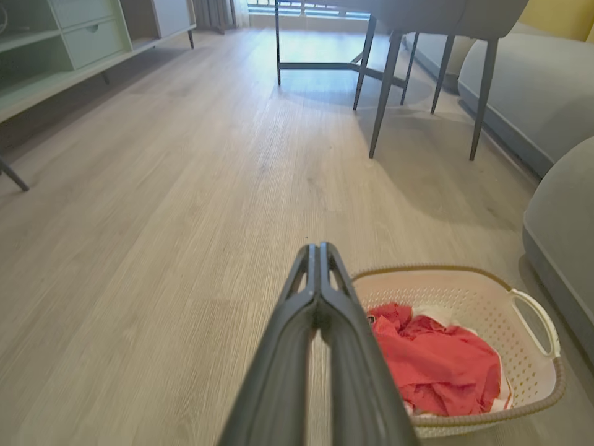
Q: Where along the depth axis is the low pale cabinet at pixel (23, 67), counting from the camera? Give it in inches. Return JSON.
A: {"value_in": 51.0}
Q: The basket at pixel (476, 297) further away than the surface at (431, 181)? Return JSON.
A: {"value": false}
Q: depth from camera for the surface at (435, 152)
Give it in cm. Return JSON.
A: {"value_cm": 111.9}
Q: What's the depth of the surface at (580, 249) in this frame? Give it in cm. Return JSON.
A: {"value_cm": 47.7}
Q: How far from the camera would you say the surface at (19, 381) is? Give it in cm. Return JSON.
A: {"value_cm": 54.7}
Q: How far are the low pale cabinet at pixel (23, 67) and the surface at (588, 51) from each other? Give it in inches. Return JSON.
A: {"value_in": 90.8}
